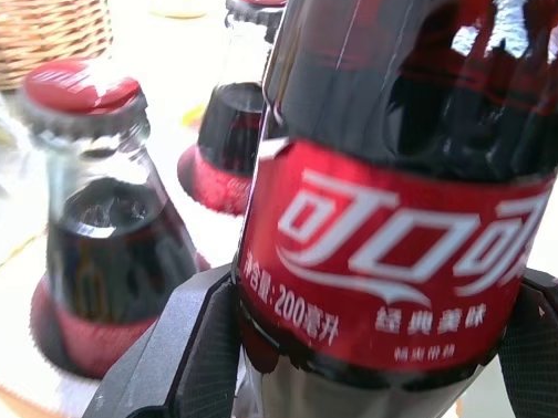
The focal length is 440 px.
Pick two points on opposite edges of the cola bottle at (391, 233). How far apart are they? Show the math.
True span ≈ 4.5 cm
Edge pixels: (248, 210), (527, 256)
Span in pixels = √((527 - 248)² + (256 - 210)²) = 283 px
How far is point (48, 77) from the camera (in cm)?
10.7
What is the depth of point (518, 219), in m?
0.062
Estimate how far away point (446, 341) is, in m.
0.067
